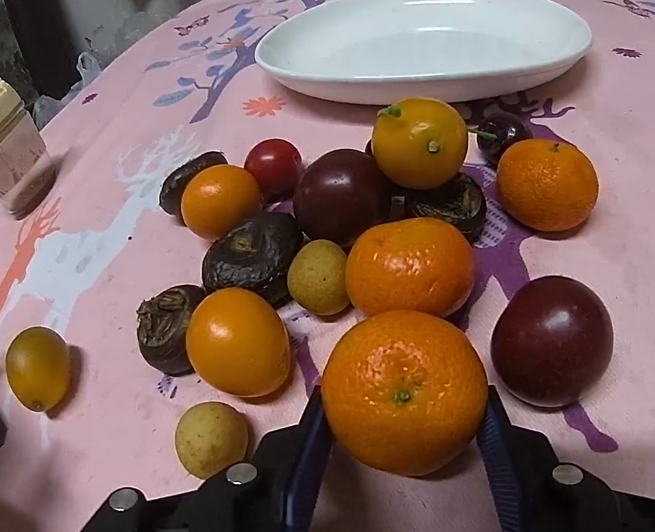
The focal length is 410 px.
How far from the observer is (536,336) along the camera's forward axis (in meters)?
0.099

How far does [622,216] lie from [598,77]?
0.147 metres

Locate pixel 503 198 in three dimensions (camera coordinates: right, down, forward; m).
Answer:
(0.071, -0.029, 0.156)

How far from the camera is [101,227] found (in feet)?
0.811

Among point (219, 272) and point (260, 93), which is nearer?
point (219, 272)

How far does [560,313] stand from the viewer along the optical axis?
9.7cm

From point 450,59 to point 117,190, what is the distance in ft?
0.851

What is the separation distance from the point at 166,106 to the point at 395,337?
0.341 metres

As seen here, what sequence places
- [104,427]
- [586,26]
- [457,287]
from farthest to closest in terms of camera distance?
[586,26] → [104,427] → [457,287]

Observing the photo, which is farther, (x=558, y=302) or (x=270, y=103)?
(x=270, y=103)

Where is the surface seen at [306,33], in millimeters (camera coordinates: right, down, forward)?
(-28, -212, 333)

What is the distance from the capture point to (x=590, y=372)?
93 millimetres

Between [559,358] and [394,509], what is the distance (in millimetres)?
65

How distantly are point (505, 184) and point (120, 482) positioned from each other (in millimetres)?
195

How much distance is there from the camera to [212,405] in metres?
0.124

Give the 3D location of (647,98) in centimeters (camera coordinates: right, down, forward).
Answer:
(20.5, -12.0, 19.6)

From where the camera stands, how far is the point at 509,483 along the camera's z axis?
0.070 metres

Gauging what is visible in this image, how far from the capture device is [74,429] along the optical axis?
15.3 cm

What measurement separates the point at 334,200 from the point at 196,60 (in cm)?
36.3

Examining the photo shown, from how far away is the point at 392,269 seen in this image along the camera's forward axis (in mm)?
121

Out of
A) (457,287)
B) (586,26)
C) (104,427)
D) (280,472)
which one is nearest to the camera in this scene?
(280,472)

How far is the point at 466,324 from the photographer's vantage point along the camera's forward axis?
13.9cm

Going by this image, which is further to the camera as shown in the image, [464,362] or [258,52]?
[258,52]
